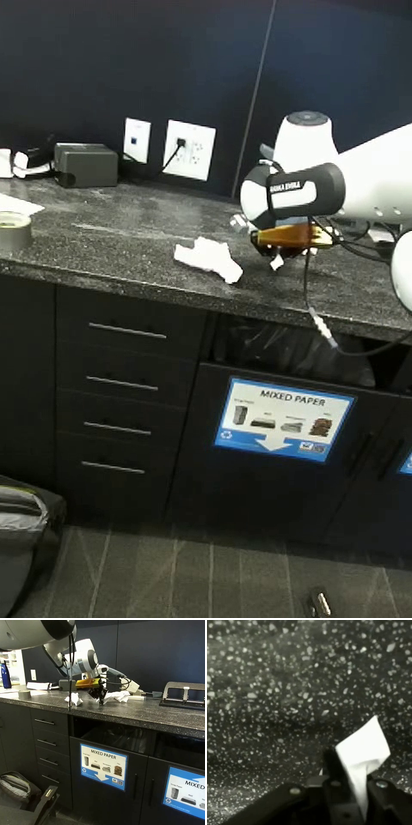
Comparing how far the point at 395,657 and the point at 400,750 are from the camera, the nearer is the point at 395,657.
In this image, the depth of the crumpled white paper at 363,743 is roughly 5.7 inches.
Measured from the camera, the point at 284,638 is 5.1 inches away.
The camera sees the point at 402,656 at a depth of 5.2 inches.
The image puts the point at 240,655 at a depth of 5.4 inches.
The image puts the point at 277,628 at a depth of 5.0 inches.
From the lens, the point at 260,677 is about 5.7 inches away.
